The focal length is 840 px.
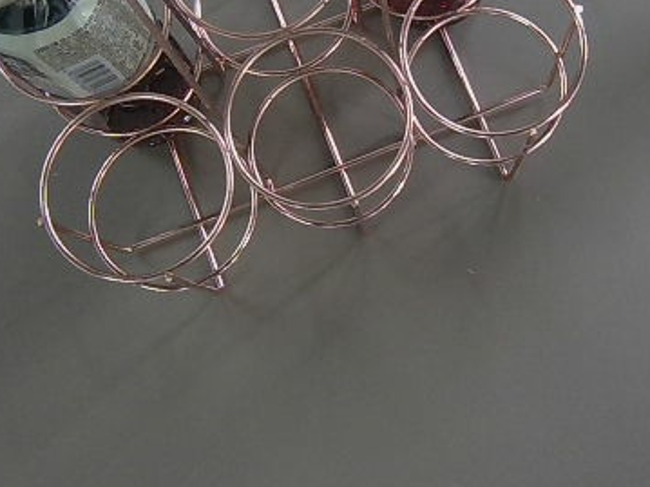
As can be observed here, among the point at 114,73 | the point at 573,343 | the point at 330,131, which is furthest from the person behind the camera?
the point at 330,131

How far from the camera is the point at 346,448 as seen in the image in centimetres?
47.1

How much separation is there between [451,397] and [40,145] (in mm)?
282

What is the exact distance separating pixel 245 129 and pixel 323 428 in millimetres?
178

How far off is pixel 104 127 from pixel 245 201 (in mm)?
88

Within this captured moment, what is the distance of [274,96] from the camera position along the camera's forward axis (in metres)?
0.50

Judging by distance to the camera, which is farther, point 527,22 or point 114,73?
point 527,22

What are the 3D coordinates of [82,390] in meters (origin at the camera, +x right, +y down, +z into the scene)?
(-0.134, 0.081, 0.492)

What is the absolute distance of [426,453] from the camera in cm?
46.6

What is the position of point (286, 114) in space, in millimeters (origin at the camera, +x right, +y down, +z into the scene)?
(-23, -77, 502)

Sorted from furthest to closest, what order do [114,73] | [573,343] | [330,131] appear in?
1. [330,131]
2. [573,343]
3. [114,73]

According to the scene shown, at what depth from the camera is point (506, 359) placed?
1.535 feet

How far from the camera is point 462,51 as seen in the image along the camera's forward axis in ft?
1.63

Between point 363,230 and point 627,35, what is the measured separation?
19.9cm

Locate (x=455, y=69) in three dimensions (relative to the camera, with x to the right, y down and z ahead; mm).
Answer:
(78, -104, 494)

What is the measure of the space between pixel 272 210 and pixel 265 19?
0.395 feet

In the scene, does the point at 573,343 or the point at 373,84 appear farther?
the point at 373,84

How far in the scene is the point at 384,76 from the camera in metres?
0.50

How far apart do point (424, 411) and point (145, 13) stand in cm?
25.4

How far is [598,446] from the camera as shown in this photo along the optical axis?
0.46m

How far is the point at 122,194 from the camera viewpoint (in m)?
0.51

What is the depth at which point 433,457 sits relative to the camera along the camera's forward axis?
18.32 inches
